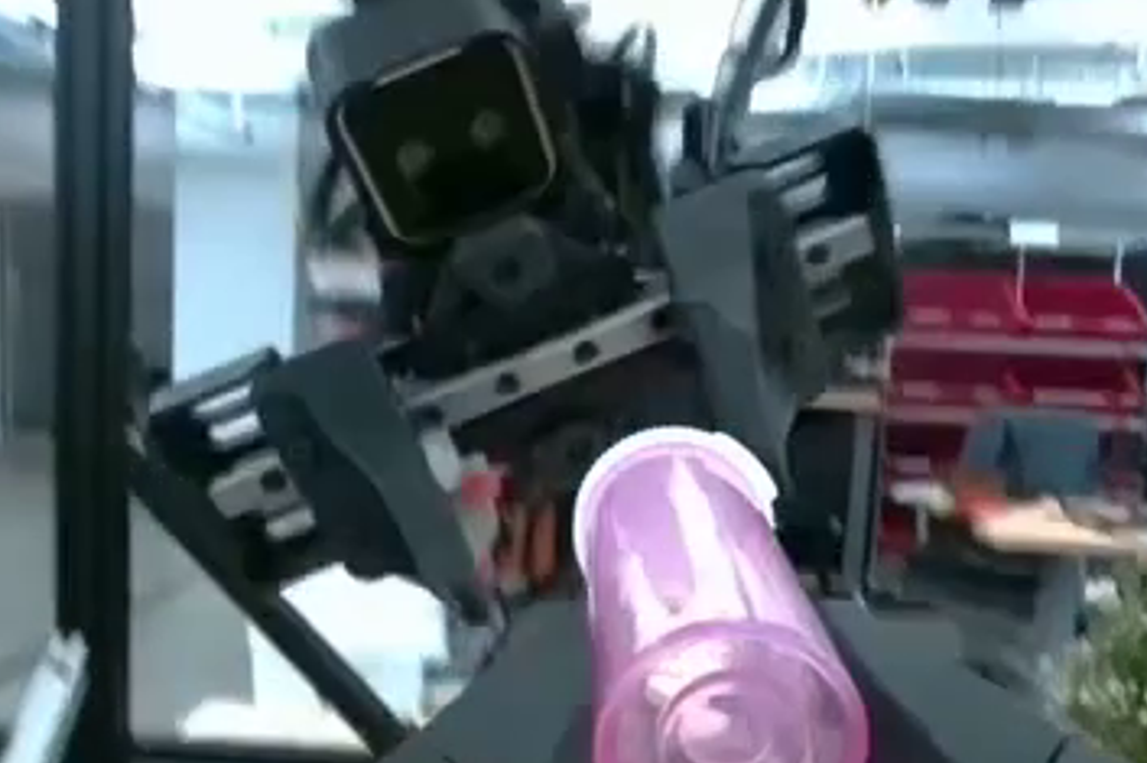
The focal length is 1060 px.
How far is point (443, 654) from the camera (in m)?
2.488
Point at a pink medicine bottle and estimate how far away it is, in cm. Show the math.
Pixel: (696, 654)
Opposite edges: (597, 654), (827, 635)
Size in the image = sqrt((827 - 597)^2 + (654 - 635)^2) = 231 px
Actual size: about 2.0 cm
Depth = focal length * actual size / size in the image = 1060 * 2.0 / 231 = 9.2 cm
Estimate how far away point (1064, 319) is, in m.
4.151
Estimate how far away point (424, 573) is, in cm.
18.8
